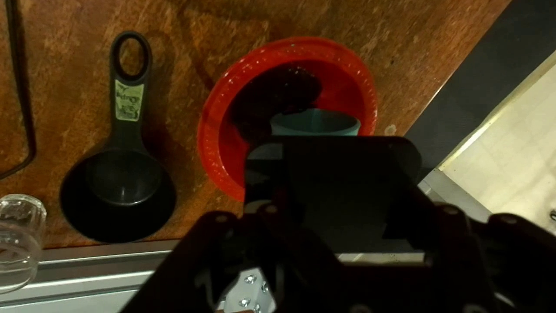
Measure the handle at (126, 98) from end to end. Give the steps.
Physical size ~ 7.8 cm
Opposite edges: (123, 147), (132, 31)
Apparent size = sqrt((132 - 123)**2 + (147 - 31)**2) = 116 px
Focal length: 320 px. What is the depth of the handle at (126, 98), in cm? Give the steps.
Depth = focal length * physical size / apparent size = 320 * 7.8 / 116 = 21.5 cm
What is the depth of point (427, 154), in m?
1.595
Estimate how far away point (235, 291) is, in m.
0.343
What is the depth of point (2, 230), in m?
0.221
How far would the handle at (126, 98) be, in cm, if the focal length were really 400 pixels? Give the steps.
Depth = focal length * physical size / apparent size = 400 * 7.8 / 116 = 26.9 cm
